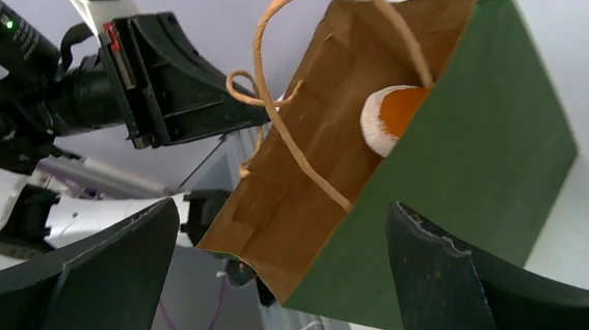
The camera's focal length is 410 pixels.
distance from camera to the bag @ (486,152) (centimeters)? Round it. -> It's about 26 cm away.
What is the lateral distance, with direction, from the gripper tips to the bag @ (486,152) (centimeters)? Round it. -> 13 cm right, approximately.
